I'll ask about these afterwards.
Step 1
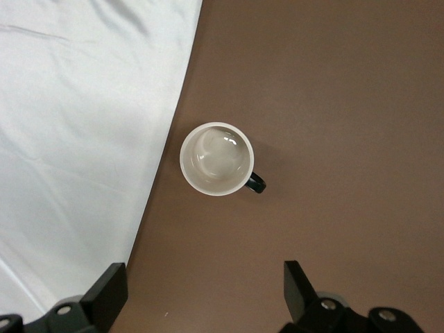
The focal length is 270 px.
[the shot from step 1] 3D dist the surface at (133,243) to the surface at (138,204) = 7.0 centimetres
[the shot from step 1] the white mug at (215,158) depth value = 42.4 centimetres
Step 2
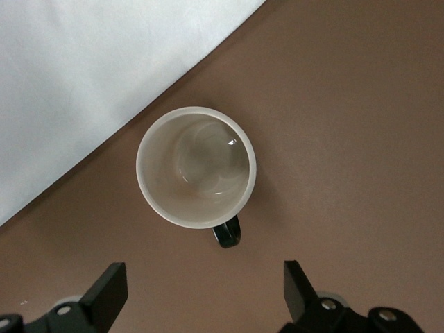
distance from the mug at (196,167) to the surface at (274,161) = 8.4 centimetres
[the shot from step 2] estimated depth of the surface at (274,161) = 28.2 centimetres
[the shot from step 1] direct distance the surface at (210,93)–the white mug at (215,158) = 10.1 centimetres
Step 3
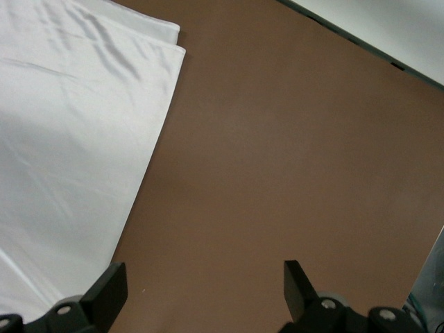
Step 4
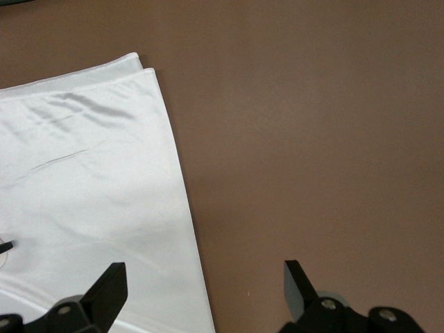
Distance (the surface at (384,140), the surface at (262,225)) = 32.0 centimetres
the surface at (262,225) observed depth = 59.2 centimetres
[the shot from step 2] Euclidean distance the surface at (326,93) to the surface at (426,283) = 22.3 centimetres
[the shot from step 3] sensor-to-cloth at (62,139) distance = 54.6 centimetres
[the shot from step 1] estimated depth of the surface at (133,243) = 45.3 centimetres
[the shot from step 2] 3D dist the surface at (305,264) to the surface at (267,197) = 8.5 centimetres
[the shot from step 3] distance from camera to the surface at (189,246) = 60.7 centimetres
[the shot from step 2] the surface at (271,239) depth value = 29.1 centimetres
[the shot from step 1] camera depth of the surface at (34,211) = 45.5 centimetres
